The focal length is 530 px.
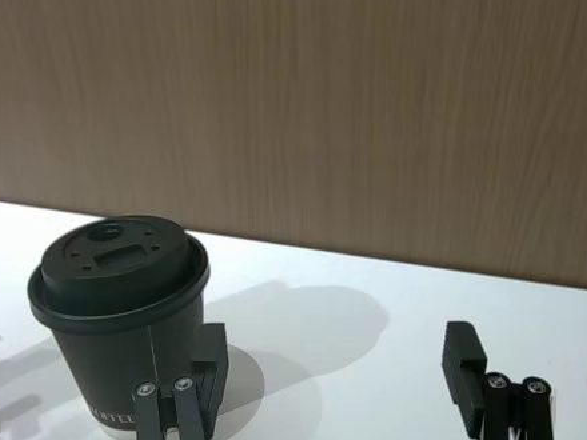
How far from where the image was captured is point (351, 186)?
17.00 inches

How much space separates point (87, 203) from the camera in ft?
1.772

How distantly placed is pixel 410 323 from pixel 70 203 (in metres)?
0.373

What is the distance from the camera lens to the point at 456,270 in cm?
43.6

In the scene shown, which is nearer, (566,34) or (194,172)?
(566,34)

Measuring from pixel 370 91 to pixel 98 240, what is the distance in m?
0.223

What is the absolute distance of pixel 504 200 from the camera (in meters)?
0.395

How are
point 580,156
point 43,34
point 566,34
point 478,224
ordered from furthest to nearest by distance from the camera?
point 43,34
point 478,224
point 580,156
point 566,34

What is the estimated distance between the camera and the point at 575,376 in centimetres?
31.9

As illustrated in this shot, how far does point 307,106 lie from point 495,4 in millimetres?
150

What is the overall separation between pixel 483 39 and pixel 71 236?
285 mm

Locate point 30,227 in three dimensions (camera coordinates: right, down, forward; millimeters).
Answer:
(-261, 7, 522)

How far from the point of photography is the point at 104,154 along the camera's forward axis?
50.2cm

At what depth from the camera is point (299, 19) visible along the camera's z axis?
1.257 feet

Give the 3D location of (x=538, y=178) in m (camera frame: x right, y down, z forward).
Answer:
(0.179, -0.031, 0.379)

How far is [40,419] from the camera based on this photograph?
0.301m

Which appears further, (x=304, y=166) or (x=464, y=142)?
(x=304, y=166)

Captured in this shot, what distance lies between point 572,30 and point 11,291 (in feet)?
1.469

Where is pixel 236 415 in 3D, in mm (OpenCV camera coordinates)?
(-33, 112, 299)

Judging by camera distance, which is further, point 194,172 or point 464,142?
point 194,172

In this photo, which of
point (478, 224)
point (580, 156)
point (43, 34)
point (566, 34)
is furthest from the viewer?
point (43, 34)

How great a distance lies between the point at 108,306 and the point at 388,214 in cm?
25.8

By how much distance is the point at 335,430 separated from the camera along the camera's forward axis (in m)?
0.289
